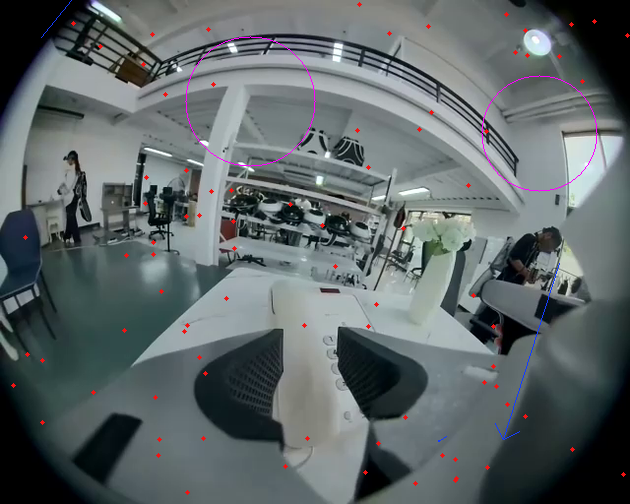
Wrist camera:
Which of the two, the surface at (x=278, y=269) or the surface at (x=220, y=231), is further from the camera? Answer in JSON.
{"estimate": "surface at (x=278, y=269)"}
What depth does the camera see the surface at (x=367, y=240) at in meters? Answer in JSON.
{"estimate_m": 1.76}
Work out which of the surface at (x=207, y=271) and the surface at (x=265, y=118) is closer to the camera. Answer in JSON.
{"estimate": "surface at (x=207, y=271)"}
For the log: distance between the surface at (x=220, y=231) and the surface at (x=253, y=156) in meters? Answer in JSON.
{"estimate_m": 1.16}
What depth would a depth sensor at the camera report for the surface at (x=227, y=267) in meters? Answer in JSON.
{"estimate_m": 2.13}
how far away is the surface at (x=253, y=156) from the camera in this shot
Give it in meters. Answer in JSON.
{"estimate_m": 1.80}
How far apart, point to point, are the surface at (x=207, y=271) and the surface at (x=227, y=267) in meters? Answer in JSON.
{"estimate_m": 0.53}
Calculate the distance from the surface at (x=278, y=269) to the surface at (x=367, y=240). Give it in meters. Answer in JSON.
{"estimate_m": 1.69}
